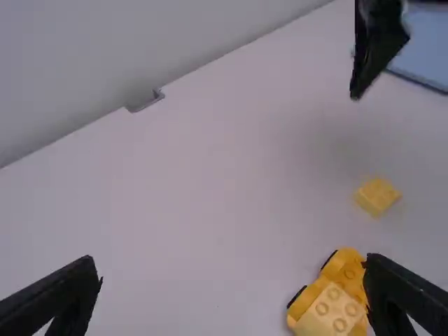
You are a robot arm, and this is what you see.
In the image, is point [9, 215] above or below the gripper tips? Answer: above
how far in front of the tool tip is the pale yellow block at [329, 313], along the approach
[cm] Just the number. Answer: 7.2
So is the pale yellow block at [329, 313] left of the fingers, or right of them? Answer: right
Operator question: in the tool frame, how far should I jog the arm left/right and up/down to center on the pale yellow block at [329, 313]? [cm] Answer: right by 7.8 and down by 12.3
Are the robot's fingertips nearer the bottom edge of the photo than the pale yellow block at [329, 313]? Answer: no
